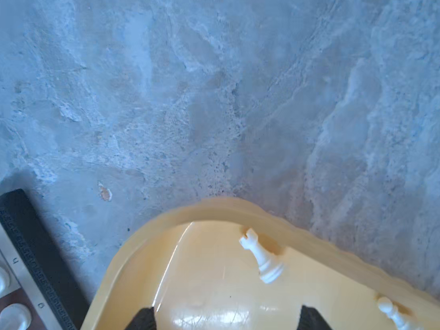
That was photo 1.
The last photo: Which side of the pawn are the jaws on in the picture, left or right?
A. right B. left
B.
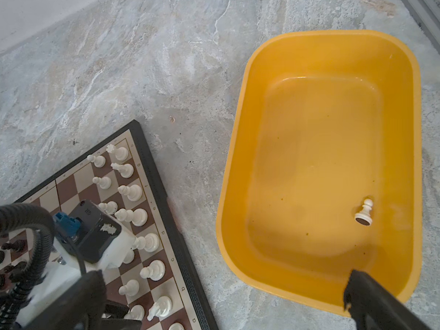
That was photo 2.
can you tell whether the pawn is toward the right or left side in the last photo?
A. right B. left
B.
